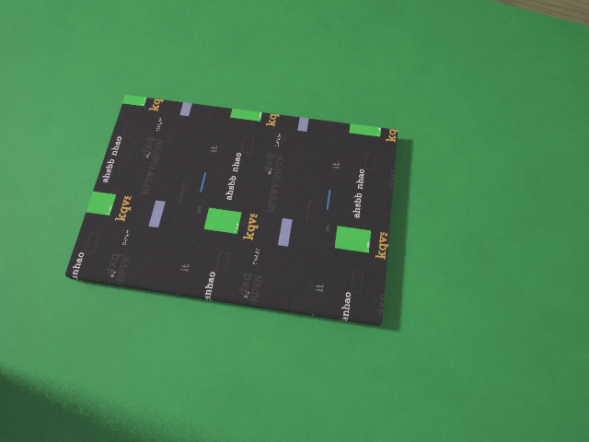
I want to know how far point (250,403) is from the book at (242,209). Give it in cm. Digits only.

11.9

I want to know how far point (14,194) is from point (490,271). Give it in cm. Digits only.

32.2

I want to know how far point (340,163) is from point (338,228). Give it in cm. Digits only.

4.7

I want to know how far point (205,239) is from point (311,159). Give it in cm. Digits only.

8.9

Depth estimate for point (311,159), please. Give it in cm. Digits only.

30.4

